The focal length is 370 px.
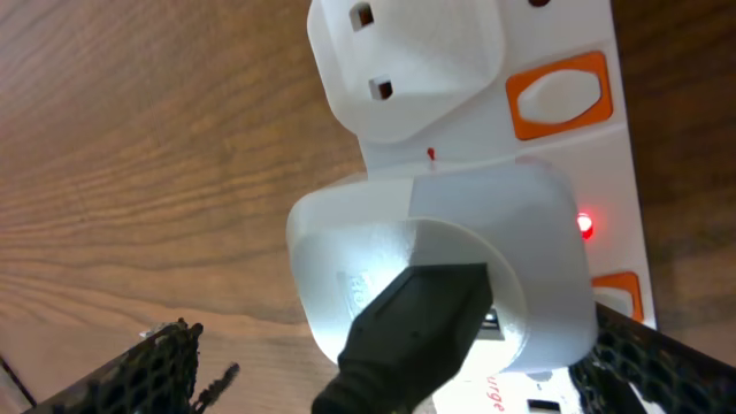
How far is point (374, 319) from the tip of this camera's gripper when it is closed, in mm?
43

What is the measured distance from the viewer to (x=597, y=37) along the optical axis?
7.8cm

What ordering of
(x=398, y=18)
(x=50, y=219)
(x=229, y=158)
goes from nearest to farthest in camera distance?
(x=398, y=18), (x=229, y=158), (x=50, y=219)

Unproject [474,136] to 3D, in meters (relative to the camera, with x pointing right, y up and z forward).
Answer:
(0.026, 0.017, 0.090)

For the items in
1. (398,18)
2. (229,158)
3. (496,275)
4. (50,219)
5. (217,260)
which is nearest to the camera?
(496,275)

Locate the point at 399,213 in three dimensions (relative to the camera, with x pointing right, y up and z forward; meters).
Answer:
(0.007, -0.002, 0.072)

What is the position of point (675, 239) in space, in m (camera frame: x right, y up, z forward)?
(0.086, -0.010, 0.102)

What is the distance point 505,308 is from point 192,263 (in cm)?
18.2

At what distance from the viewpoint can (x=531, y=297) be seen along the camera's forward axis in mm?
65

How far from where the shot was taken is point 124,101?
187 mm

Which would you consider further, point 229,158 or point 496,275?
point 229,158

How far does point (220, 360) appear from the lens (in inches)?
8.72

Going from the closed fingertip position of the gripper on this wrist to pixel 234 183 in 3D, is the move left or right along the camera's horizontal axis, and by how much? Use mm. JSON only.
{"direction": "left", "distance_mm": 59}

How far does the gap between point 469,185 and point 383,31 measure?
45mm

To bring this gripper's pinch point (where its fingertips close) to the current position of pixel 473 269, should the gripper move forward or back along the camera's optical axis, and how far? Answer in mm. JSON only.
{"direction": "back", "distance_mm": 30}

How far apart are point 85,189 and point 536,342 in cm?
26.2

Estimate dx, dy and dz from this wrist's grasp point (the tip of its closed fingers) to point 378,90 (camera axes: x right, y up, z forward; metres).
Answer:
(0.004, 0.065, 0.002)

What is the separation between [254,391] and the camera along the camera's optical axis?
0.707 ft

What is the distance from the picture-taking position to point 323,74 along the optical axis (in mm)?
98

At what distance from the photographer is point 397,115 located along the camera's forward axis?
0.312 ft

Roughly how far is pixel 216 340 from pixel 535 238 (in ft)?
0.67

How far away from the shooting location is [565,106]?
83mm

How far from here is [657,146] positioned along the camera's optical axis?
0.10 metres

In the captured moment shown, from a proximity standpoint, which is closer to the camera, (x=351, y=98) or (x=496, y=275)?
(x=496, y=275)

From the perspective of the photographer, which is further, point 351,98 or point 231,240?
point 231,240

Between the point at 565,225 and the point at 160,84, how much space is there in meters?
0.18

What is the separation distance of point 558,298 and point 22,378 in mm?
564
